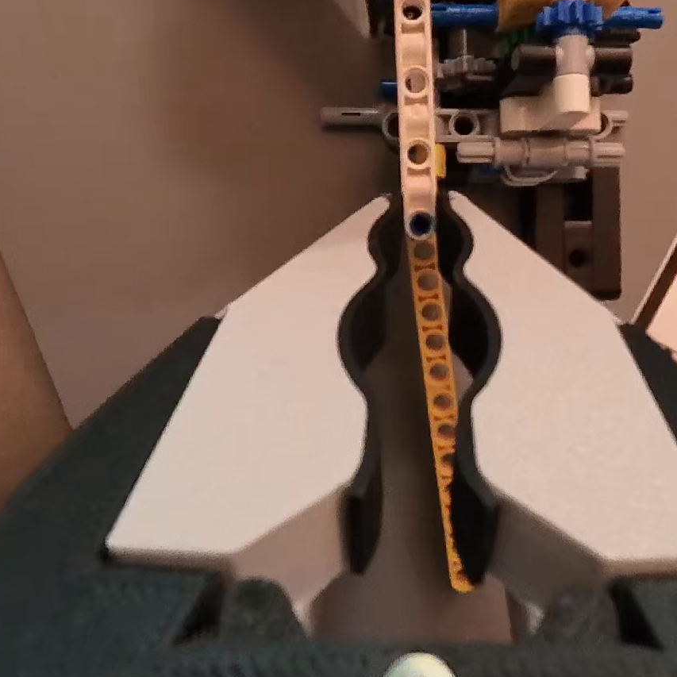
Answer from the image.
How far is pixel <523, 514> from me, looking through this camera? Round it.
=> 7 cm, roughly.
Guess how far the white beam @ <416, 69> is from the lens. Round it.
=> Around 13 cm.
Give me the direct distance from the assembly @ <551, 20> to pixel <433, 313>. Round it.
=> The distance is about 7 cm.
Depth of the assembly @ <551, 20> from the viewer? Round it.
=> Roughly 12 cm from the viewpoint.
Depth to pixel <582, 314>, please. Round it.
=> That's 9 cm.
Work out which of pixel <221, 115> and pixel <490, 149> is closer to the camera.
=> Pixel <490, 149> is nearer.
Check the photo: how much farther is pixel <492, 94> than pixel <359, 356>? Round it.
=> 4 cm more distance.
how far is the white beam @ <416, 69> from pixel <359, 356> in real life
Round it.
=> I'd say 7 cm.
